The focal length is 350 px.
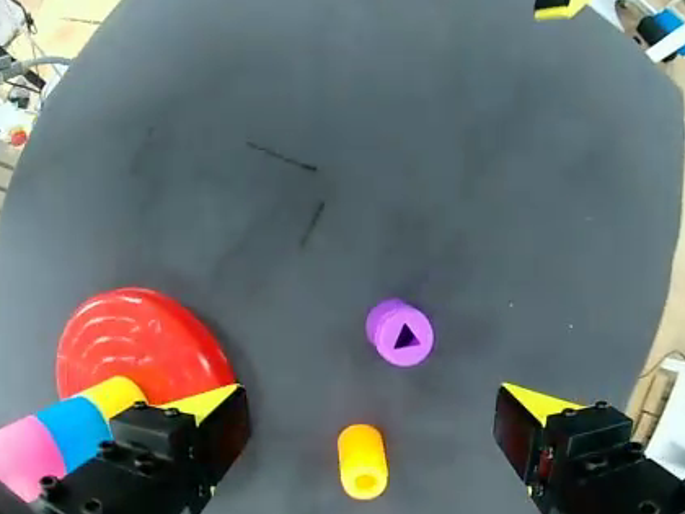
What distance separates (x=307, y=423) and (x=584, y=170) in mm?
293

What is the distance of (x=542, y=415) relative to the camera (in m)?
0.073

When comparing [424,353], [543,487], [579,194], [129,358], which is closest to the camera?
[543,487]

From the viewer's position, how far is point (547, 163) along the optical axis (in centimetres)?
22.8

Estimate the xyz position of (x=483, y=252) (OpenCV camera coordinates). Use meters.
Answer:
(0.098, -0.004, 0.227)

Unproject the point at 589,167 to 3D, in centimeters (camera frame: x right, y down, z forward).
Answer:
(20.1, -7.8, 22.5)

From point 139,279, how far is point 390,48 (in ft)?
0.873

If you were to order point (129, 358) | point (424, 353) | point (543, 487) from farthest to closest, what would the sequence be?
1. point (129, 358)
2. point (424, 353)
3. point (543, 487)

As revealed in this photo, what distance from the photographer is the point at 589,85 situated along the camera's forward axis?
228mm

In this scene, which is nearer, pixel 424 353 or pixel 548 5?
pixel 548 5

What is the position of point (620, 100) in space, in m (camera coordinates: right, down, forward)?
(0.260, -0.158, 0.226)

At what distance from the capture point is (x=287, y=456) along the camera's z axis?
0.223 metres

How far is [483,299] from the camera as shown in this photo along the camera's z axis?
0.225m

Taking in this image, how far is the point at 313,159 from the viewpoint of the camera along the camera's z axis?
9.30 inches

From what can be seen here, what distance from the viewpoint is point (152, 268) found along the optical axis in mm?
235

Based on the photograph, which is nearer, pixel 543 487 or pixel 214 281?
pixel 543 487

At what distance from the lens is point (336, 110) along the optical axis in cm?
23.8

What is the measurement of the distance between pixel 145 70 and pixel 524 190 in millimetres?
342

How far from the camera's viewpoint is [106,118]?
245 mm

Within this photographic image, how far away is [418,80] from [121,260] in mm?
270

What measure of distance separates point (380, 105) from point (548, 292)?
18.8 cm

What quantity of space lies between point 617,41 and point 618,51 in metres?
0.016

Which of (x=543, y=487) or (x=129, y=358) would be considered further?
(x=129, y=358)
